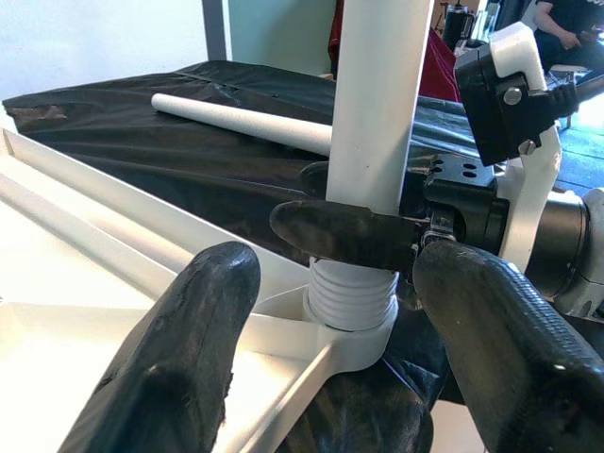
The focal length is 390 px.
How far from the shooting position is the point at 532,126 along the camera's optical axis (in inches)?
5.43

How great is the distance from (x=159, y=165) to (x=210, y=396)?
396mm

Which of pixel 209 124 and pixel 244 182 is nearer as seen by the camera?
pixel 244 182

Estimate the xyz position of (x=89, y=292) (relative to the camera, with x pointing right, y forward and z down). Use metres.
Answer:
(-0.138, 0.246, 0.044)

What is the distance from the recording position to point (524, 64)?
13.3 centimetres

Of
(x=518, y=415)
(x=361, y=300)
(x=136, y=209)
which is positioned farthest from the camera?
(x=136, y=209)

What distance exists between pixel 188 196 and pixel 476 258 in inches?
12.78

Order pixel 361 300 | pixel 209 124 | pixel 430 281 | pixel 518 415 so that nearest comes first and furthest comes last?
pixel 518 415 → pixel 430 281 → pixel 361 300 → pixel 209 124

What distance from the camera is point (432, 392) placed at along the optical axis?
21.5 cm

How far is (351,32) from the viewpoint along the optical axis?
145 millimetres

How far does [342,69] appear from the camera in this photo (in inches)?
6.06

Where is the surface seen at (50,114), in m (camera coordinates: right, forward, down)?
(-0.362, 0.548, -0.155)

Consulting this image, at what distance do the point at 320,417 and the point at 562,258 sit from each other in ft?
0.446

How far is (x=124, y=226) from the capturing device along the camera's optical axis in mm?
304

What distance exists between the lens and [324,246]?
0.176 meters

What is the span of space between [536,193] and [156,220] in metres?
0.252

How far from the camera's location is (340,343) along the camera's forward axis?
0.204 metres

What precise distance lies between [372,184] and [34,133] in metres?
0.499

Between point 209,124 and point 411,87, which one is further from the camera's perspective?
point 209,124

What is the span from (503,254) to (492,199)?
23mm

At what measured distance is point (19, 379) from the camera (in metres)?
0.197

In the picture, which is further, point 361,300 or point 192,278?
point 361,300

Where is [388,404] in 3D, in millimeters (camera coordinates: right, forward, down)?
(45, 205, 97)
